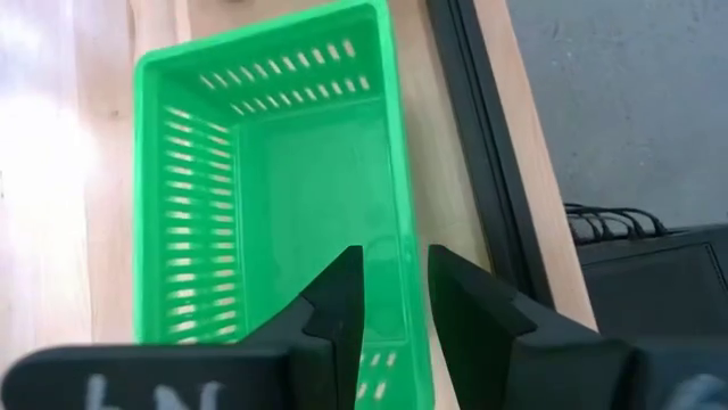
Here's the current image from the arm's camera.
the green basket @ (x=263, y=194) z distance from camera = 190 millimeters
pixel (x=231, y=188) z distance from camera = 191 millimeters
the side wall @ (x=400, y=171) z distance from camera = 114 millimeters
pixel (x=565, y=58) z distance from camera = 859 millimeters
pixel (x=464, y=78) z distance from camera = 169 millimeters
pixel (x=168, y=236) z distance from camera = 153 millimeters
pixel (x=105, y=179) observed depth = 231 millimeters
